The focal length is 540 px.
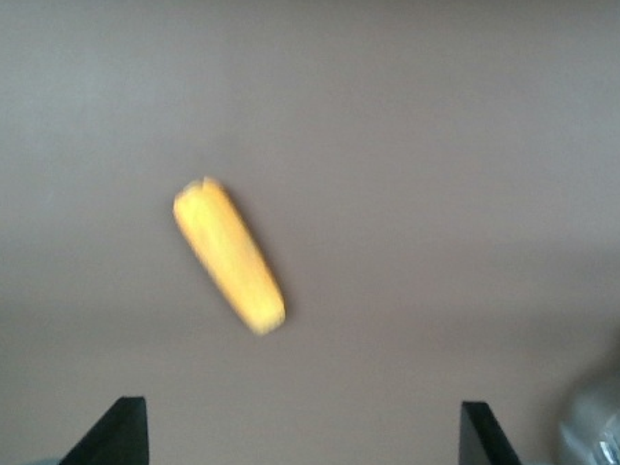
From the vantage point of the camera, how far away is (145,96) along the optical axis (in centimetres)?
53.6

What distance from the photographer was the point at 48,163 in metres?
0.552

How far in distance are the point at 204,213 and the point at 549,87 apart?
1.176ft

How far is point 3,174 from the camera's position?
557mm

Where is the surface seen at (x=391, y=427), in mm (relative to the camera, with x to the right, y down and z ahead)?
(88, 209, 571)

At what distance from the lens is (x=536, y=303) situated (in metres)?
0.542

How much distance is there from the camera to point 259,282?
52.7 centimetres

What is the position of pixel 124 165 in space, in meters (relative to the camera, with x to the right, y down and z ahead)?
(-0.186, -0.068, 0.548)

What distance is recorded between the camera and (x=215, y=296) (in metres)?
0.562

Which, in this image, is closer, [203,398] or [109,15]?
[109,15]

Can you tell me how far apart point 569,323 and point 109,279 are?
1.580ft

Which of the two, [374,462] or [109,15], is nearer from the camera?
[109,15]

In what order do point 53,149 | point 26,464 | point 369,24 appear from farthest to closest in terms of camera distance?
point 26,464 → point 53,149 → point 369,24

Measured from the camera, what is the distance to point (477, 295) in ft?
1.786

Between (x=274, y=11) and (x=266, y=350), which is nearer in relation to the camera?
(x=274, y=11)

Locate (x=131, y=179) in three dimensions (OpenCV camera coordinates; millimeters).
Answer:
(-180, -54, 550)

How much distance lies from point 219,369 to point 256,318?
84 mm

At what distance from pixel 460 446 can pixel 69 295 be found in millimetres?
516

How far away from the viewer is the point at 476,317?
54.8cm

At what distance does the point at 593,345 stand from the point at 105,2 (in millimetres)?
606

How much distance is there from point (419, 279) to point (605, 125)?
0.796 ft

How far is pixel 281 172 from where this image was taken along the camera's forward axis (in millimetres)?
539

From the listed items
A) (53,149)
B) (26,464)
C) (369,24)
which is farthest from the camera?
(26,464)
